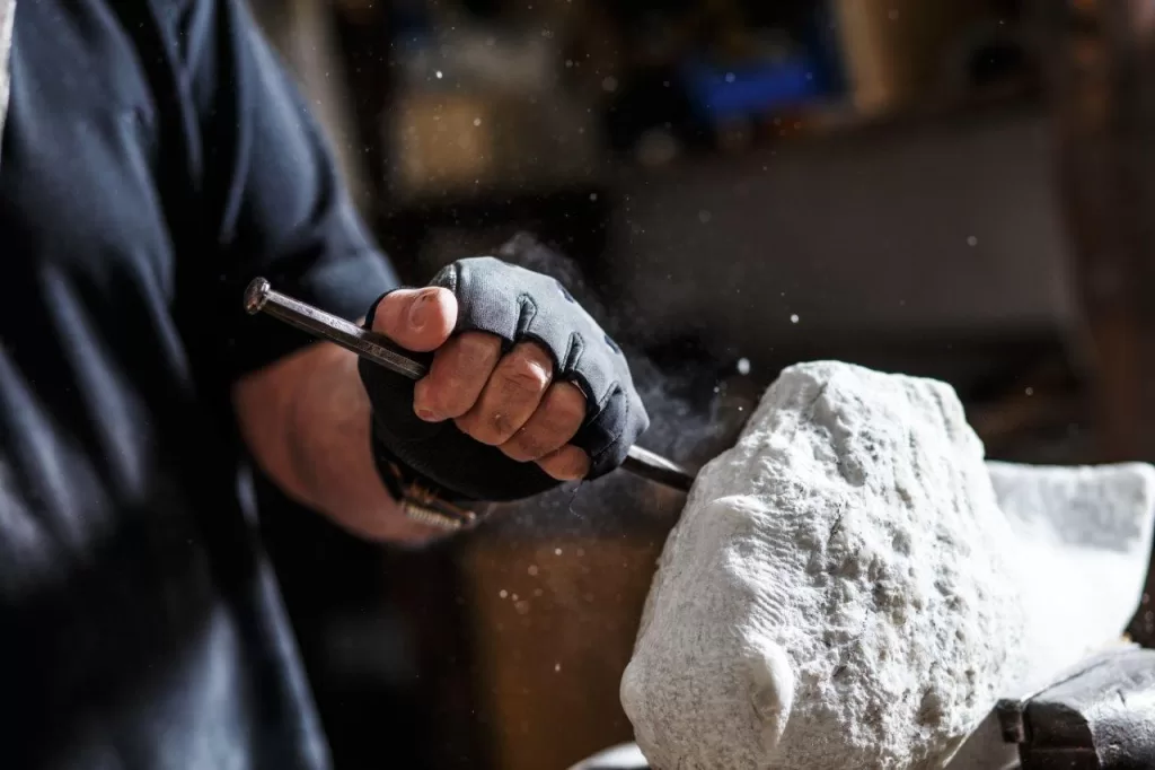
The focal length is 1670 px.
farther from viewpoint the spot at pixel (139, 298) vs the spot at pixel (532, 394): the spot at pixel (139, 298)
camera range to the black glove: 66.9 cm
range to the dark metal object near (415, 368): 66.5 cm
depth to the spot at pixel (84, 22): 80.9 cm
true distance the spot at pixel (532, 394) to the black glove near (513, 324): 3.0 cm
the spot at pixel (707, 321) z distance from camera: 86.8 cm
